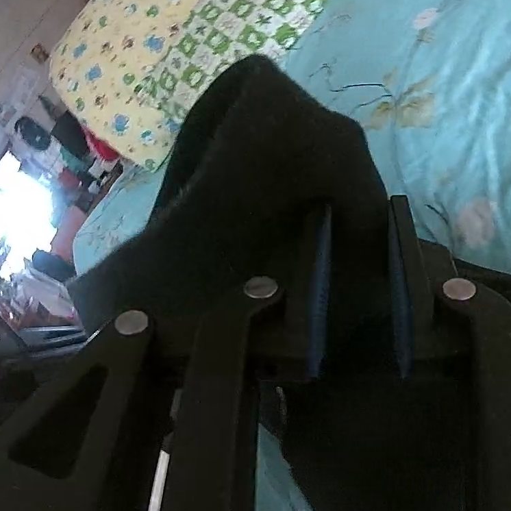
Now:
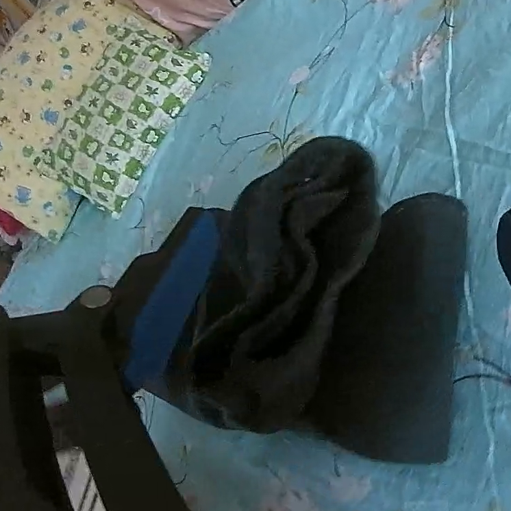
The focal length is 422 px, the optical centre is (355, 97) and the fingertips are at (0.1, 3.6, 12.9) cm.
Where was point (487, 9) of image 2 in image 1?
out of view
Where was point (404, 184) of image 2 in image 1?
out of view
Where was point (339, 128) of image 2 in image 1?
[464, 97]
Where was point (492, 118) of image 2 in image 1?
out of view
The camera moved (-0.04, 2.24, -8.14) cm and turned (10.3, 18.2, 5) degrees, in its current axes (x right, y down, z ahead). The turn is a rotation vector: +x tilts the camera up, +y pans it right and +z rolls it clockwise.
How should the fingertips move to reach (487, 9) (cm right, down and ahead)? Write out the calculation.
In image 1: out of view, so can't triangulate
Depth by eye ≈ 31.9 cm
Right of the camera ≈ 10.5 cm
Down from the camera ≈ -6.9 cm
From the fingertips = (right, down, depth) - fingertips = (10.5, -6.9, 31.9) - (0.1, 3.6, 12.9) = (10.4, -10.5, 19.0) cm
Between the fingers? no
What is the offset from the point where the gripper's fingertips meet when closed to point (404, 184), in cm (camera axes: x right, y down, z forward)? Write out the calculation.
In image 1: out of view, so can't triangulate
Depth by eye ≈ 26.6 cm
Right of the camera = (x - centre x) * depth / focal length = (404 - 355) * 26.6 / 422 = 3.1 cm
Down from the camera = (y - centre y) * depth / focal length = (184 - 97) * 26.6 / 422 = 5.5 cm
From the fingertips = (right, down, depth) - fingertips = (3.1, 5.5, 26.6) - (0.1, 3.6, 12.9) = (3.0, 1.9, 13.7) cm
Between the fingers? no
